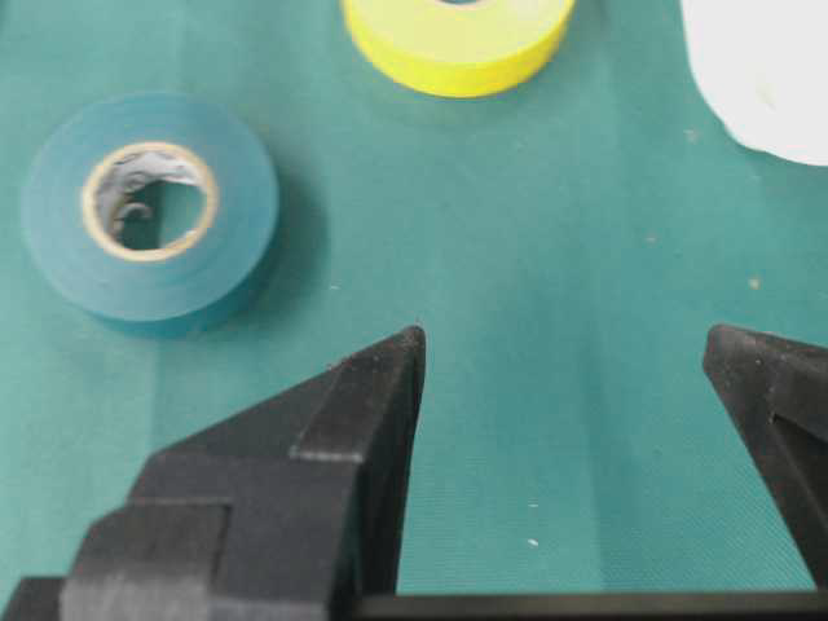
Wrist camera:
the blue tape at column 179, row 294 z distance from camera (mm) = 230
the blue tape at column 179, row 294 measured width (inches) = 2.8
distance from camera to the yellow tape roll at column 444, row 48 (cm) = 25.4
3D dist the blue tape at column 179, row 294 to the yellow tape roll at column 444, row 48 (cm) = 10.8
